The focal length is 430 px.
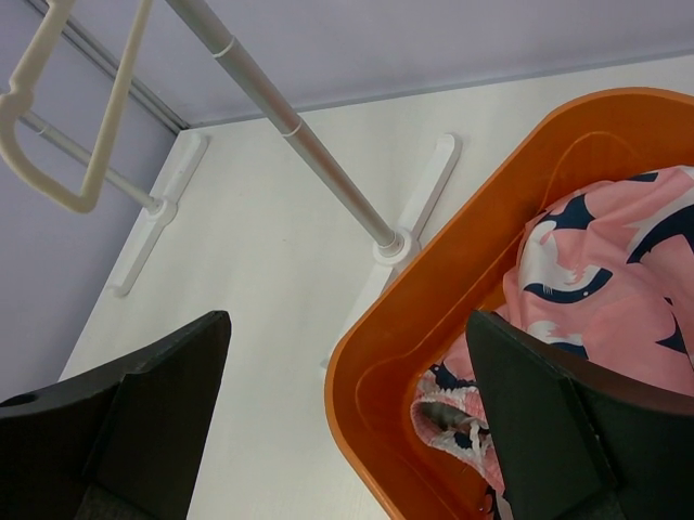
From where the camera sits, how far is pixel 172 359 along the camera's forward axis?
0.103 meters

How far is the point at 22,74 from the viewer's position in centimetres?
20.1

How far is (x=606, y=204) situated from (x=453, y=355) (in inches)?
7.25

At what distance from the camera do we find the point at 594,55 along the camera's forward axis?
0.574 m

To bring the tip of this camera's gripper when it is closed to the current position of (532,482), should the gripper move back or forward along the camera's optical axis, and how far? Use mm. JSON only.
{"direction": "back", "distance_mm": 51}

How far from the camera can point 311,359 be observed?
1.825 feet

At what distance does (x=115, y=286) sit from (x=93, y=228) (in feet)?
0.528

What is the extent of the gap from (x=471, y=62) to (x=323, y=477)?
0.609m

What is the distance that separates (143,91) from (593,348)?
95.7cm

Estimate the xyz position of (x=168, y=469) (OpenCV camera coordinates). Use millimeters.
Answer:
(-44, 49, 101)

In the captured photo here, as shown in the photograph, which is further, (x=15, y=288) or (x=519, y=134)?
(x=15, y=288)

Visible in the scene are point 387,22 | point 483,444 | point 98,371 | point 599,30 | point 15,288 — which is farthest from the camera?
point 15,288

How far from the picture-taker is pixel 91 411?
0.072 metres

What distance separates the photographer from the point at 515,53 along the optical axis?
23.77 inches

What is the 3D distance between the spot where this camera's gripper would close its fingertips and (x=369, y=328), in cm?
22.1

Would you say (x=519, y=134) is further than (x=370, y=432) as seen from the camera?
Yes

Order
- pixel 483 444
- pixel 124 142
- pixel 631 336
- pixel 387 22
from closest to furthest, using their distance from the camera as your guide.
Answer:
pixel 631 336, pixel 483 444, pixel 387 22, pixel 124 142

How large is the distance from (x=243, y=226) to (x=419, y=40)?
40.4 centimetres

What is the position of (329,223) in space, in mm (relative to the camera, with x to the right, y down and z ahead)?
(-34, -62, 646)

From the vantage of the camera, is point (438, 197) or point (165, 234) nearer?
point (438, 197)

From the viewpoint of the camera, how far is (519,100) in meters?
0.596

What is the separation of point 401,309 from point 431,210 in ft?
0.745

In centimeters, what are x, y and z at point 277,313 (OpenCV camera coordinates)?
(-10.7, 7.1, 61.4)

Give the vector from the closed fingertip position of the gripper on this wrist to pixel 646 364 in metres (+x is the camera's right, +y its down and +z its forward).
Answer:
(0.195, 0.046, 0.125)

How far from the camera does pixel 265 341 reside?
60.2 centimetres

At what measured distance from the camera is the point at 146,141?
3.080 feet

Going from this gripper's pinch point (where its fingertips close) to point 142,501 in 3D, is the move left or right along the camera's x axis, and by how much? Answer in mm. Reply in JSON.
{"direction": "left", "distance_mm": 42}
